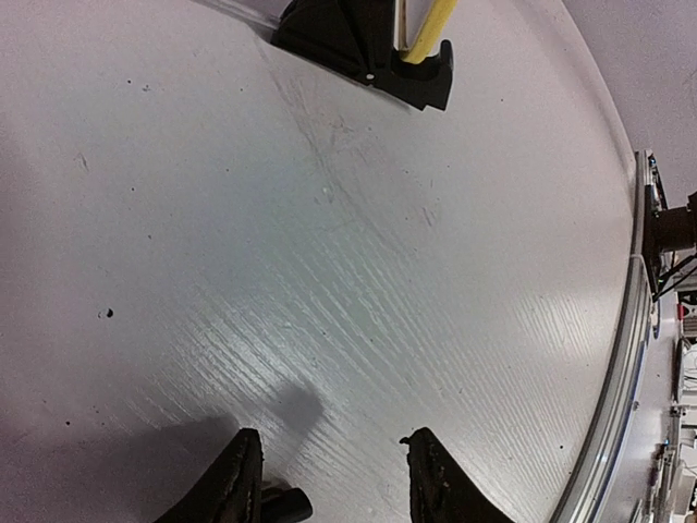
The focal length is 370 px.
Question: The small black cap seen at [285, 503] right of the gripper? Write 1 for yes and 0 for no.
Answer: 0

